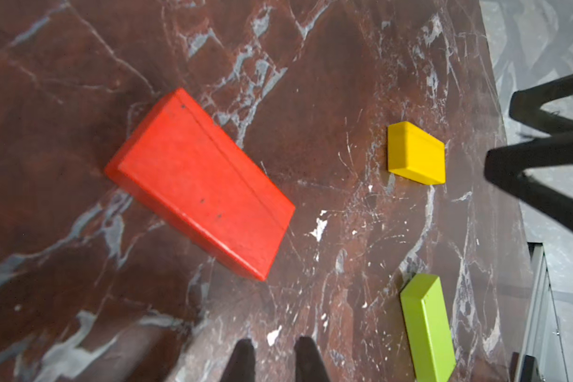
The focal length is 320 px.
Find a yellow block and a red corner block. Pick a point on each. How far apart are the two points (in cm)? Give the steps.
Yellow block: pixel (414, 150), depth: about 20.2 cm
Red corner block: pixel (182, 167), depth: about 9.2 cm
Difference across the image: about 11.7 cm
Depth difference = 20.2 - 9.2 = 11.0 cm
Straight-line distance = sqrt(difference across the image^2 + depth difference^2) = sqrt(11.7^2 + 11.0^2) = 16.1 cm
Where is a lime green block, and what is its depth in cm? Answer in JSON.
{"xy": [420, 297], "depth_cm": 19.2}
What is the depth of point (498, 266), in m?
0.357
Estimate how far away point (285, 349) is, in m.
0.132
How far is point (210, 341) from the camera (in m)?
0.109
